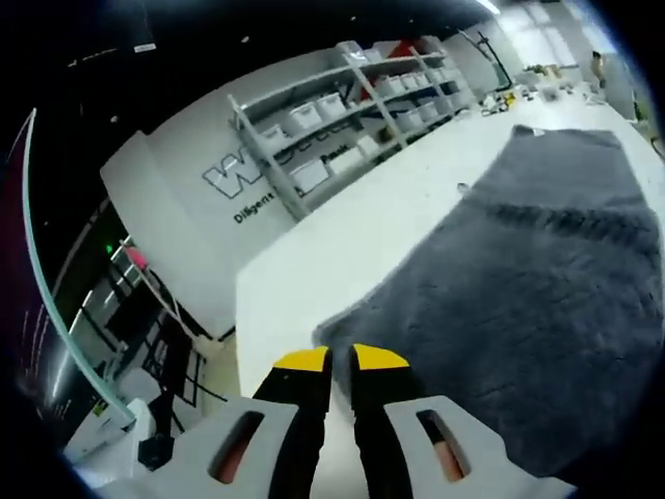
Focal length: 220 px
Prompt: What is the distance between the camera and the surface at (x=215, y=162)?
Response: About 6.8 feet

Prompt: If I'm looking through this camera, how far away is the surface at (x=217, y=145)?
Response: About 6.7 feet

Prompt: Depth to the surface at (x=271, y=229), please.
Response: About 8.1 feet

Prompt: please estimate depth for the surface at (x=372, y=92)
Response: About 7.0 feet

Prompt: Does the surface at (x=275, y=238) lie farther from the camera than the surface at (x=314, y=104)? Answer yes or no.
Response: Yes

